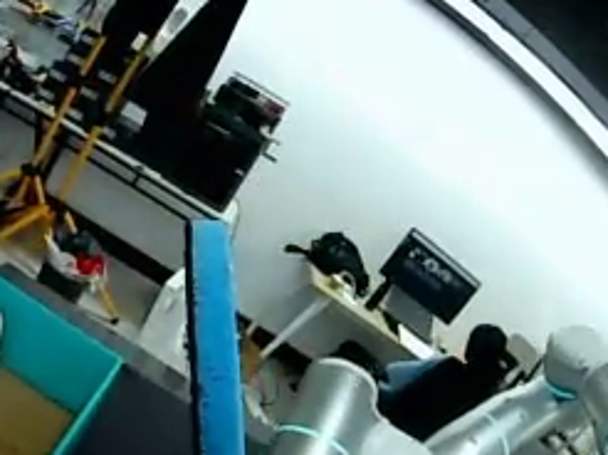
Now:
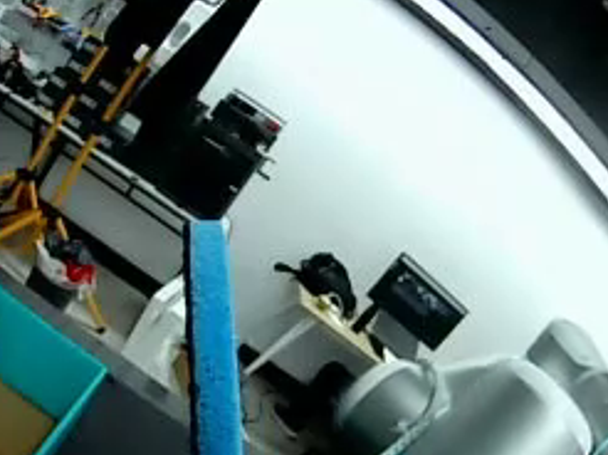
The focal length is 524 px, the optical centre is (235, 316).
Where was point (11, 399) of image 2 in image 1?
[28, 395]
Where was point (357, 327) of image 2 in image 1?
[370, 305]
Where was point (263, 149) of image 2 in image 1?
[267, 131]
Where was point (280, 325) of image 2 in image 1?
[294, 306]
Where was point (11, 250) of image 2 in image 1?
[20, 247]
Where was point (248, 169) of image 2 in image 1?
[253, 152]
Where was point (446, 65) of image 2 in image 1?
[446, 38]
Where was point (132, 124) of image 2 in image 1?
[135, 114]
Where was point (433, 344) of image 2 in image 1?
[447, 318]
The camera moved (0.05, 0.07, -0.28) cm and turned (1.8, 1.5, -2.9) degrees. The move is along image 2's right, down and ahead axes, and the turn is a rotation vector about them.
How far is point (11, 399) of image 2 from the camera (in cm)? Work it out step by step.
In image 1: (28, 395)
Lens distortion: too large to triangulate
Depth by eye: about 75.9 cm
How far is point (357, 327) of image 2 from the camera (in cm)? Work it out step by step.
In image 1: (370, 305)
Lens distortion: small
Corrected for the turn = (370, 305) rotated by (-1.8, -1.5, 2.9) degrees = (355, 328)
Disparity in x = 355 - 357 = -2 px, too small to triangulate
Depth by eye: about 287.7 cm
